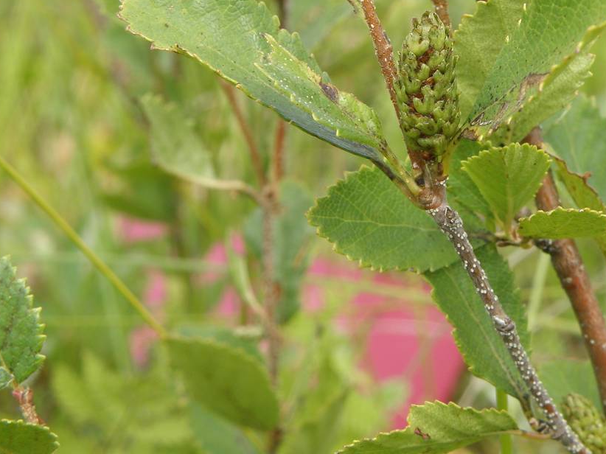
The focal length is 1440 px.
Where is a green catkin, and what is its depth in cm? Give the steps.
Location: (428, 87)
Edge pixels: (426, 12), (430, 159)
Span in pixels = √((430 - 426)² + (159 - 12)²) = 147 px
Physical span ≈ 1.6 cm
Distance = focal length × physical span / span in pixels = 1440 × 1.6 / 147 = 15.7 cm
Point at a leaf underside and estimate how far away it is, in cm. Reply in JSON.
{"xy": [246, 56], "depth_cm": 16.6}
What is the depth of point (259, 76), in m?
0.165
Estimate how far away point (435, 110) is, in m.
0.155
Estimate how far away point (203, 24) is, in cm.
16.6
